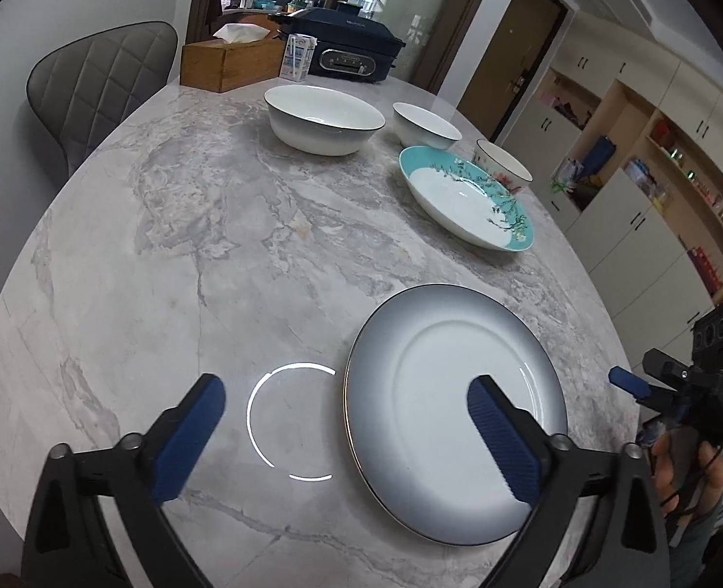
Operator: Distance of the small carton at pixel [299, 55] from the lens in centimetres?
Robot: 48.1
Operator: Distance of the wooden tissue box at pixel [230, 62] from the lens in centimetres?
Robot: 37.1
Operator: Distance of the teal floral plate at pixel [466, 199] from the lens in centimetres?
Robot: 40.0
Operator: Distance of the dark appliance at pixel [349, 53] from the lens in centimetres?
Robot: 56.1
